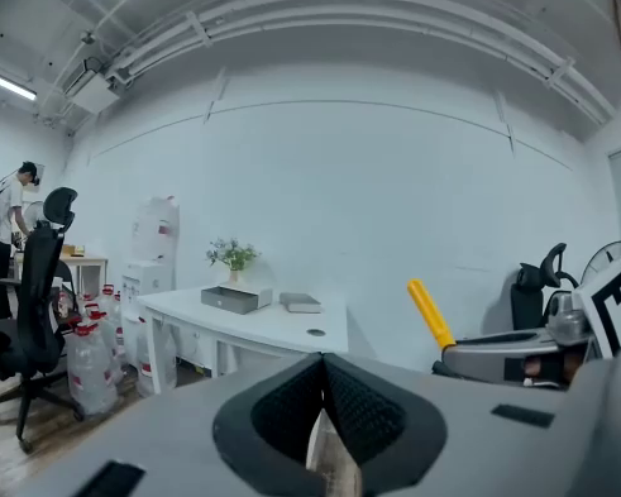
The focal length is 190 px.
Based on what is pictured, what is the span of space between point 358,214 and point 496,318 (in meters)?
1.207

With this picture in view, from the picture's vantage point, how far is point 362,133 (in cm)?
116.2

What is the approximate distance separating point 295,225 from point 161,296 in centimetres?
84.5

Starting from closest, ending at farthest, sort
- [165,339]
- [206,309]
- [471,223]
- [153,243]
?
[206,309] < [471,223] < [165,339] < [153,243]

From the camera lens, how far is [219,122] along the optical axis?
1397 millimetres

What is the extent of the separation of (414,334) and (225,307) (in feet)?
3.569

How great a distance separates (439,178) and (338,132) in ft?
2.429

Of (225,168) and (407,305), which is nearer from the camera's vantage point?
(407,305)

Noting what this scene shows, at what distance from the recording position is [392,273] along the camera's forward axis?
108.6cm

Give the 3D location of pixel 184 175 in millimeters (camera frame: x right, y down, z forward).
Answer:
(-1074, -629, 1430)

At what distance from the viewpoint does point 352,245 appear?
1140 mm

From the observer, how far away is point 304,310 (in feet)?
2.888

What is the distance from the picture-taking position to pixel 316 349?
53.3cm

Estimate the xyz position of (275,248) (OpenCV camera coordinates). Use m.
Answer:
(-0.230, -0.001, 1.231)

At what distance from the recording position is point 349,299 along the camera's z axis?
1.127 metres

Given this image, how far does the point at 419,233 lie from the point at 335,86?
1.257 meters

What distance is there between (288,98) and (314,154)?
587mm

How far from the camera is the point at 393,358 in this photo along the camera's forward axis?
105.2 cm

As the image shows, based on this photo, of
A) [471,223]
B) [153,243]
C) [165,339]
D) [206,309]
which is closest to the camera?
[206,309]

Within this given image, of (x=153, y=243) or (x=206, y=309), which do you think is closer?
(x=206, y=309)

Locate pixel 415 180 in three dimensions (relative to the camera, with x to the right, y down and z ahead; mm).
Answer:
(660, -442, 1085)

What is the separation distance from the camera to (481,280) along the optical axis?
969 millimetres

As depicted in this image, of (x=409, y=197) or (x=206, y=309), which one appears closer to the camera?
(x=206, y=309)
